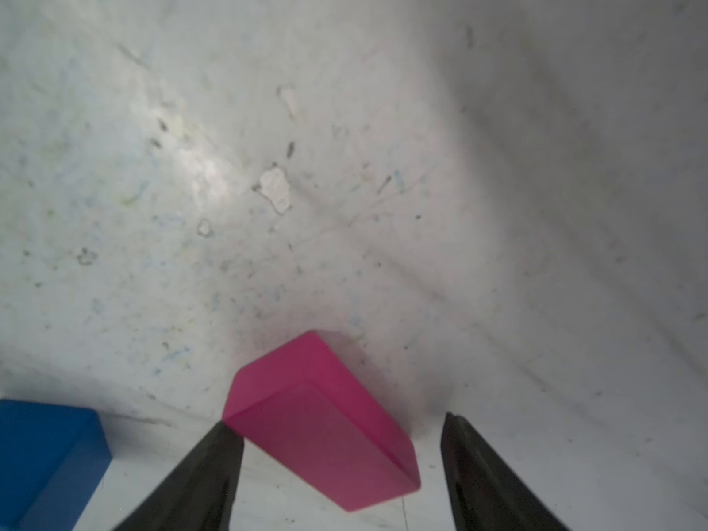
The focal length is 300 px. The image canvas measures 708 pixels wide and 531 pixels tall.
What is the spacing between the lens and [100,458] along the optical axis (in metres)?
0.10

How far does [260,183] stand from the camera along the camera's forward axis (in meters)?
0.06

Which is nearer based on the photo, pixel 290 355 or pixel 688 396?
pixel 290 355

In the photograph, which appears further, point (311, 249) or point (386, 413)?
point (386, 413)

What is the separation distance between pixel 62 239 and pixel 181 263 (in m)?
0.03

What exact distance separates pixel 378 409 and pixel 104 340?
0.08 meters

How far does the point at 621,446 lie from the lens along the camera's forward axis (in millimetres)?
116

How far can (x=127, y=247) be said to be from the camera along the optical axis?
0.07 m

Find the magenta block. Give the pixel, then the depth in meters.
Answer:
(317, 391), 0.073 meters

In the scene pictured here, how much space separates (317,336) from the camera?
0.265 ft

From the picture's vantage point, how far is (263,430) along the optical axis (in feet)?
0.26

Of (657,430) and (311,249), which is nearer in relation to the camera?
(311,249)

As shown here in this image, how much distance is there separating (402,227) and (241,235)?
0.04 metres

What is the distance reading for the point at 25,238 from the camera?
6.3cm

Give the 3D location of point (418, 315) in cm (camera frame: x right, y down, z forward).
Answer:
(1.7, 1.2, 8.0)

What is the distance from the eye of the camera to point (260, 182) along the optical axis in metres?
0.06

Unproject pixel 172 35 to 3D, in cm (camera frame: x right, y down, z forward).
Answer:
(-3.0, -3.6, 4.8)
